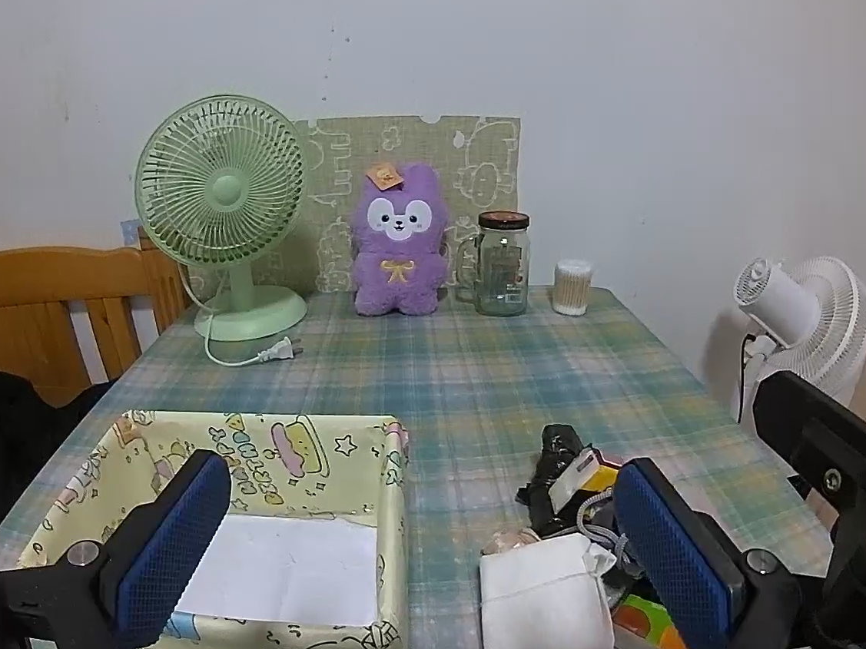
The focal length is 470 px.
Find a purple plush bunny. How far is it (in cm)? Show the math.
Position in the image: (399, 225)
Endpoints: (355, 239), (441, 239)
Size in pixels = 441 − 355 = 86 px
Actual size ≈ 12.4 cm
Depth = focal length × actual size / size in pixels = 470 × 12.4 / 86 = 67.8 cm
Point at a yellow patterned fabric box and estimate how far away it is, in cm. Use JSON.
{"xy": [322, 468], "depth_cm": 29.3}
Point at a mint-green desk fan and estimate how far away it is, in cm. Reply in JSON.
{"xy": [220, 173], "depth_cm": 49.5}
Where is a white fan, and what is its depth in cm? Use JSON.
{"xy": [813, 312], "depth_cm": 60.5}
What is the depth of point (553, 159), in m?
0.708
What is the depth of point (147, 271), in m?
0.711
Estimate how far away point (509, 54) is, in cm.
64.0
